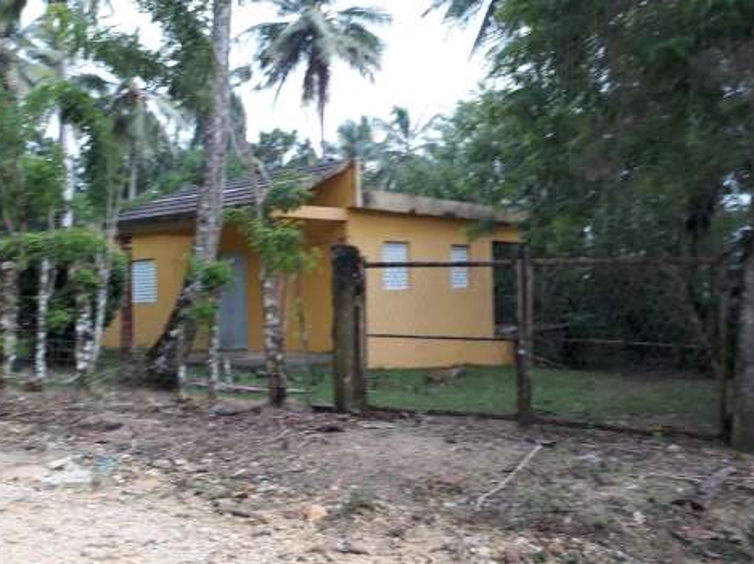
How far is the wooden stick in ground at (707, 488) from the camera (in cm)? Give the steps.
Edges: (682, 506), (733, 466)
Actual size: about 42.3 cm
Size in the image = sqrt((733 - 682)^2 + (506 - 466)^2) = 65 px
Focal length: about 850 px
Distance from the camera = focal length * actual size / size in the image = 850 * 42.3 / 65 = 553.2 cm
